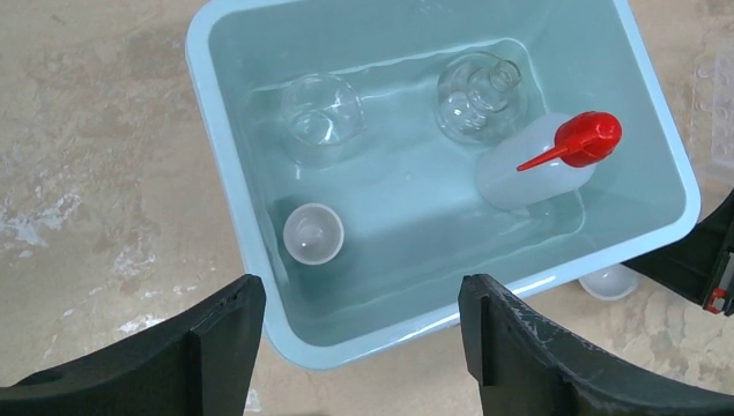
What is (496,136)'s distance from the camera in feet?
1.40

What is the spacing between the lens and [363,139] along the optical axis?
0.43 metres

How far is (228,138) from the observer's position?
26.6 cm

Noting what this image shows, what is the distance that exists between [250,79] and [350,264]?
0.16 m

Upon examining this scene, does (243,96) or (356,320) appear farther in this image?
(243,96)

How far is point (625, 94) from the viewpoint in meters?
0.34

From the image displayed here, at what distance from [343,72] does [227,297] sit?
30.4 centimetres

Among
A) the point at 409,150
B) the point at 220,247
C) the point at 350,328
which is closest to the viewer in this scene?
the point at 350,328

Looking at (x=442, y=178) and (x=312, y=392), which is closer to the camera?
(x=312, y=392)

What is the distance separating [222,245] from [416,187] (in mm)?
167

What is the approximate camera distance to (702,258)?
0.38 m

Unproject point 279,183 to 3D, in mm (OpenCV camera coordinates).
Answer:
(-71, -20, 410)

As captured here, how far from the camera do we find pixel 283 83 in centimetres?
38.2

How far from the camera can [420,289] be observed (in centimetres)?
37.1

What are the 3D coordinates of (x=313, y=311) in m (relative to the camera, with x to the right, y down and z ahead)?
(-0.041, 0.080, 0.390)

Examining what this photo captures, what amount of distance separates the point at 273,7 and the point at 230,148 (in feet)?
0.29

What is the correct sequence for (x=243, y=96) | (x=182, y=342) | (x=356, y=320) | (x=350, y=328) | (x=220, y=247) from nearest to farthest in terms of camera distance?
(x=182, y=342) < (x=350, y=328) < (x=356, y=320) < (x=243, y=96) < (x=220, y=247)

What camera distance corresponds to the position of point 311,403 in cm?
39.0

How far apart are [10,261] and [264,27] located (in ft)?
0.83

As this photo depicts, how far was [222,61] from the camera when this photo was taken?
0.30 m

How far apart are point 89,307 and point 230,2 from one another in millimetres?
246

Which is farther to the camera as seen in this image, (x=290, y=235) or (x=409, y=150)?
(x=409, y=150)

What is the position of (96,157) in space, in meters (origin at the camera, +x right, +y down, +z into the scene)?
(-0.208, -0.039, 0.392)
